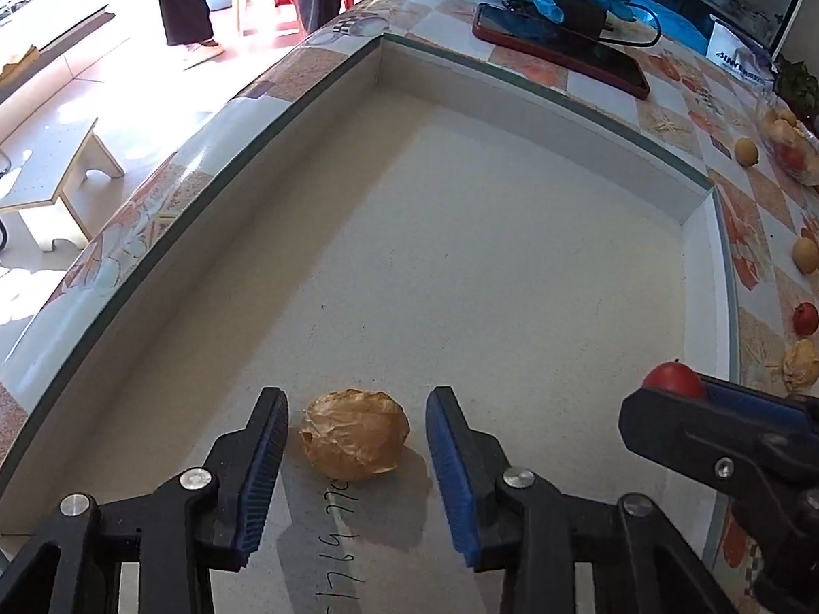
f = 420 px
Q: how wide would u say the tan crinkled fruit is
Give it in inches.
A: 1.2 in.
Q: The tan crinkled fruit at (356, 431) to the white tray at (536, 99), how far? Give it in inches.
A: 7.5 in.
Q: What's the range from the camera to the tan crinkled fruit? Give it in inches.
A: 4.3 in.
